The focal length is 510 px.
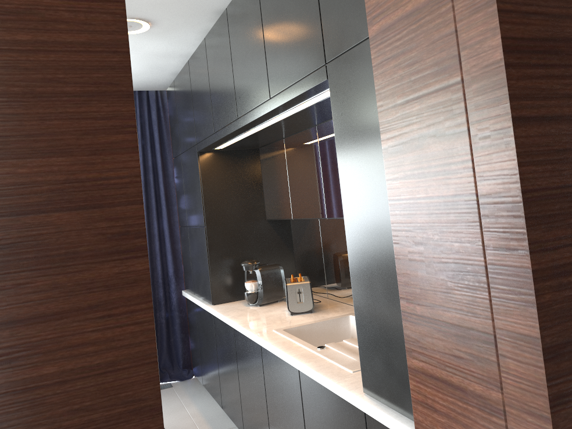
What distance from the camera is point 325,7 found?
176 centimetres

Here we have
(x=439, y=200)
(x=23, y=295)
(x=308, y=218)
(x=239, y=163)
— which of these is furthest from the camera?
(x=239, y=163)

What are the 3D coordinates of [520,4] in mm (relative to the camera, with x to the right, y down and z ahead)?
(439, -392, 933)

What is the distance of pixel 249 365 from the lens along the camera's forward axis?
3049mm

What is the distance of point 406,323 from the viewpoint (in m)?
1.30

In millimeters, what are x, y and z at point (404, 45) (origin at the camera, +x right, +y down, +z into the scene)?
(275, -392, 1167)

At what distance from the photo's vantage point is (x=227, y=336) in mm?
3425

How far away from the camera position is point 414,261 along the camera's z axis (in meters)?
1.24

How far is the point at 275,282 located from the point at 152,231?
153 centimetres

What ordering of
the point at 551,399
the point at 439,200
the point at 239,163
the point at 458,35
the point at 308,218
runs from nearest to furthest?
the point at 551,399 < the point at 458,35 < the point at 439,200 < the point at 308,218 < the point at 239,163

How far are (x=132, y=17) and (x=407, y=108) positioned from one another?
2122 millimetres

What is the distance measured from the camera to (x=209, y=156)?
12.2 feet

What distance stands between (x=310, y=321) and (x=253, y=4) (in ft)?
5.66

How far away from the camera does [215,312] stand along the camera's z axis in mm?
3541

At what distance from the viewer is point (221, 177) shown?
3763mm

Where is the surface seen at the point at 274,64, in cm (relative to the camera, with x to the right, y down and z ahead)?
(-5, -67, 223)

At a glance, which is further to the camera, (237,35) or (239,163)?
(239,163)

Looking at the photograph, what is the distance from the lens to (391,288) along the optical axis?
1594mm

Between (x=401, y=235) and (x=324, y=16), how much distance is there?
92 cm

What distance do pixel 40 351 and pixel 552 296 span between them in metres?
0.83

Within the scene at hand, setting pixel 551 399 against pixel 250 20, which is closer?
pixel 551 399

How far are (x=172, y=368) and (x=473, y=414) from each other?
3.90 m
